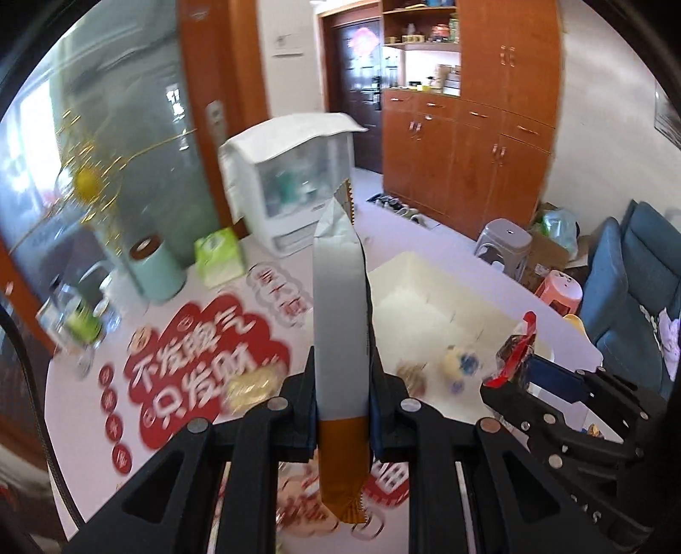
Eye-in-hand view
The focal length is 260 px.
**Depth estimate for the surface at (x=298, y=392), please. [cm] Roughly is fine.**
8 centimetres

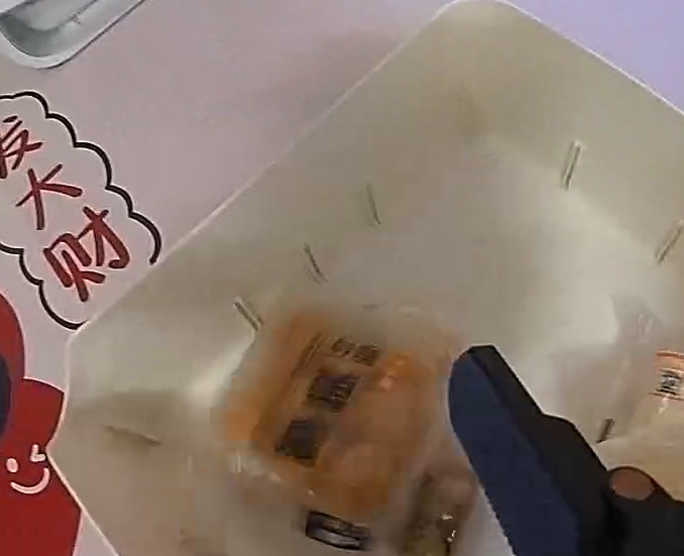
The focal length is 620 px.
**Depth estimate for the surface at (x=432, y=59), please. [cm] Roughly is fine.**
24 centimetres

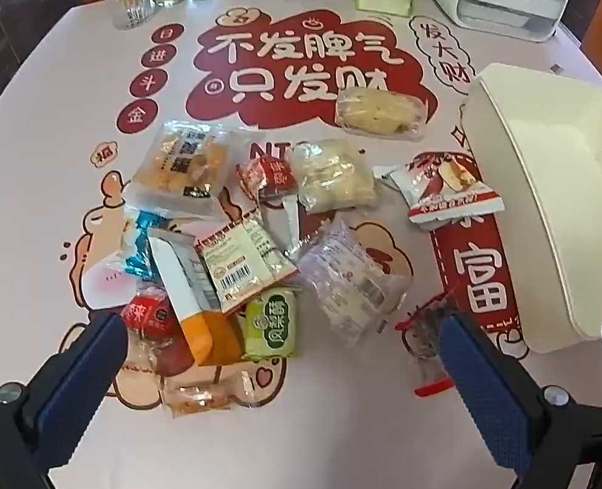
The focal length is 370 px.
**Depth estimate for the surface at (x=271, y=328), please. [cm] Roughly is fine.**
28 centimetres

